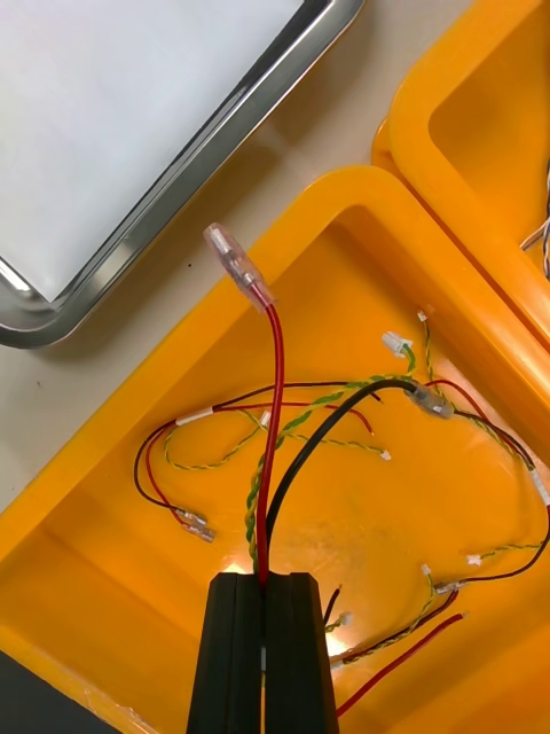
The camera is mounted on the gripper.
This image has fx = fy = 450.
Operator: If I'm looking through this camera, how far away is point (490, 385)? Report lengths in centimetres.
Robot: About 25.6 centimetres from the camera.
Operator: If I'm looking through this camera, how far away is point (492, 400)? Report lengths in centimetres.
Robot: About 26.2 centimetres from the camera.
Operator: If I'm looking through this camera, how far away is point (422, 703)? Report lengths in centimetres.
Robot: About 33.5 centimetres from the camera.
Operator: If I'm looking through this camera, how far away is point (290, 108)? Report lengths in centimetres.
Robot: About 22.3 centimetres from the camera.
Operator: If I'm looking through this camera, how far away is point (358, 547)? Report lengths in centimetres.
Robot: About 29.5 centimetres from the camera.
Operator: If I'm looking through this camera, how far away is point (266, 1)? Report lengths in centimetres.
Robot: About 20.7 centimetres from the camera.
